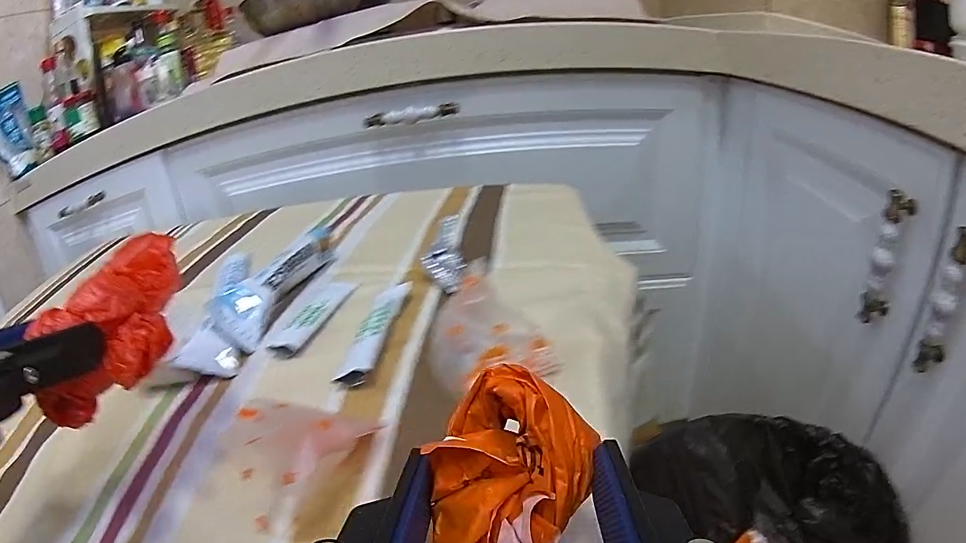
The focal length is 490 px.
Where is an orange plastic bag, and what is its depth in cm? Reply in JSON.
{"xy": [507, 492], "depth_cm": 10.2}
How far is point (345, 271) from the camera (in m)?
0.354
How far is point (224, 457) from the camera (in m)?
0.197
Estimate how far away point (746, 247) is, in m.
0.596
